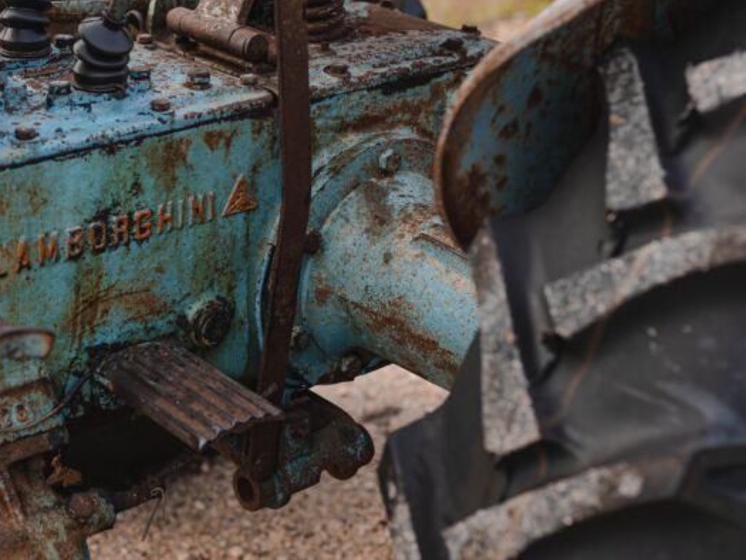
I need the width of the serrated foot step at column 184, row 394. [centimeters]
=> 7.2 cm
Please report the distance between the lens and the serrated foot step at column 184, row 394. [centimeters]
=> 185.3 cm
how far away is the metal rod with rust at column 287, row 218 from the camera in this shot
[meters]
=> 1.933 m
